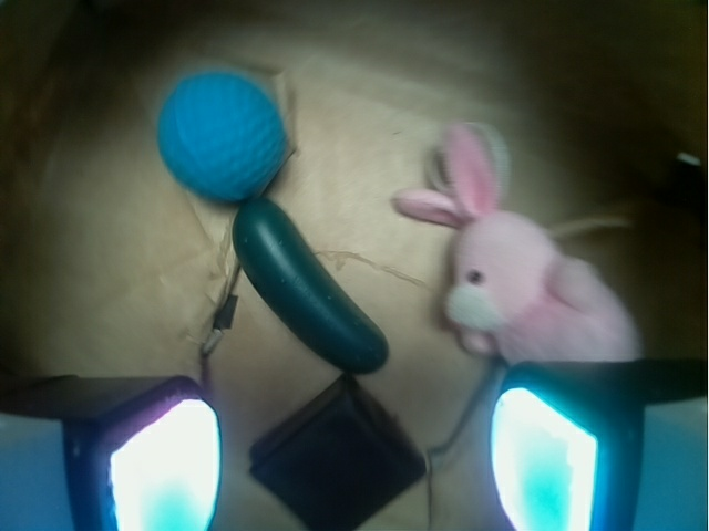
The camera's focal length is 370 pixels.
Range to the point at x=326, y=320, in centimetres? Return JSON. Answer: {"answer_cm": 12.1}
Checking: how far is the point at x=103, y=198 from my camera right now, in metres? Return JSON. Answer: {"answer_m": 0.139}
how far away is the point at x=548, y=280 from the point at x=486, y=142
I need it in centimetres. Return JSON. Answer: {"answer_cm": 5.2}
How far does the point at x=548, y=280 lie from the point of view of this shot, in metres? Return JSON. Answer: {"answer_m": 0.106}
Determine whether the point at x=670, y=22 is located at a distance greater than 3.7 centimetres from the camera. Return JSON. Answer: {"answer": true}
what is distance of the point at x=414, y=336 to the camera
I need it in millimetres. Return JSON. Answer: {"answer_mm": 142}
